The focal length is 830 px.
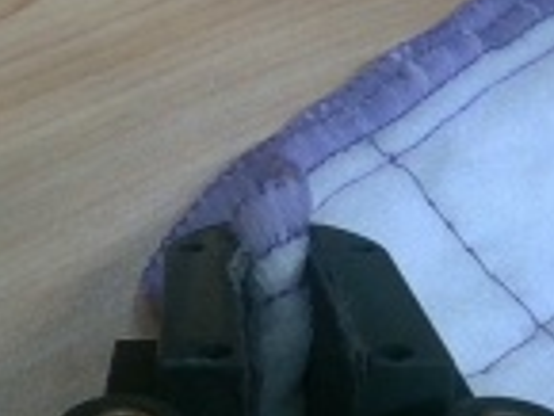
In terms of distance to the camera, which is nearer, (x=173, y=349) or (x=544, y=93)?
(x=173, y=349)

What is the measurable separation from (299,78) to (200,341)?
70 mm

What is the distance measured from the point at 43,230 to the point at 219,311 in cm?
4.2

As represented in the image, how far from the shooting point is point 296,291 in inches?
3.72

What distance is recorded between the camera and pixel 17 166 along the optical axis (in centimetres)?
11.6

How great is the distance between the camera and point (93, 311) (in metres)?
0.109

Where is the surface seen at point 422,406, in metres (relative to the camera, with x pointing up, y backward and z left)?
(-0.018, -0.074, -0.013)

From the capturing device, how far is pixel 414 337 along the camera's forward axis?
0.255 ft

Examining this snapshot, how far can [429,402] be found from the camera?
0.243 feet

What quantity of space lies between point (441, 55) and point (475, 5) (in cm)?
2.4

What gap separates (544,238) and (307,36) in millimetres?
53

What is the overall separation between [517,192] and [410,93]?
20 millimetres

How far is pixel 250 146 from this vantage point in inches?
4.84

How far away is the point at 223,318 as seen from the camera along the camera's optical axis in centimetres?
8.0

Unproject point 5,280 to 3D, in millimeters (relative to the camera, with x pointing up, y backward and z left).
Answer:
(-10, -108, 36)

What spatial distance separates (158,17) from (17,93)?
0.028m

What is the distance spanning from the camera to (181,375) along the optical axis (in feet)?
0.240

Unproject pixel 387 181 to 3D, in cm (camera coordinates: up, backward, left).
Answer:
(0.3, -11.4, -1.5)

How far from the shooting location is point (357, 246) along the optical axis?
9.5cm

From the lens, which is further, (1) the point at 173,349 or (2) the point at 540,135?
(2) the point at 540,135
